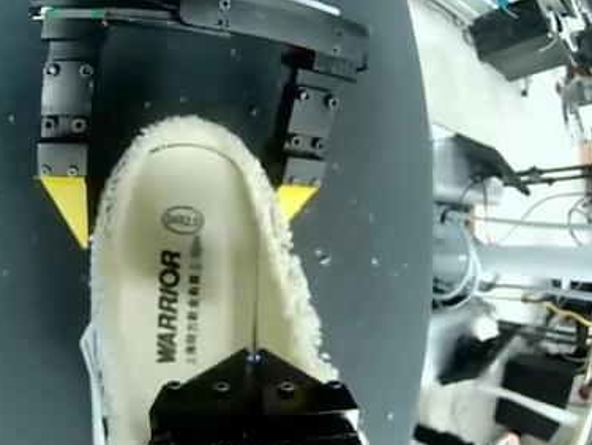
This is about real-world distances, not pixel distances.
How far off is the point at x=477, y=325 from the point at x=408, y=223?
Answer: Roughly 103.1 centimeters.
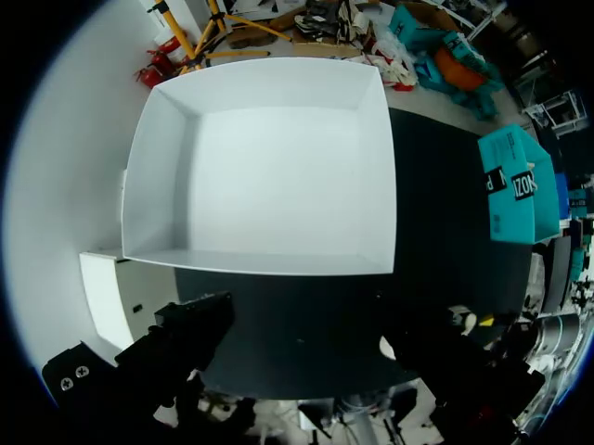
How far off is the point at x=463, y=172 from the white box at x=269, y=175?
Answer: Roughly 45.6 centimeters.
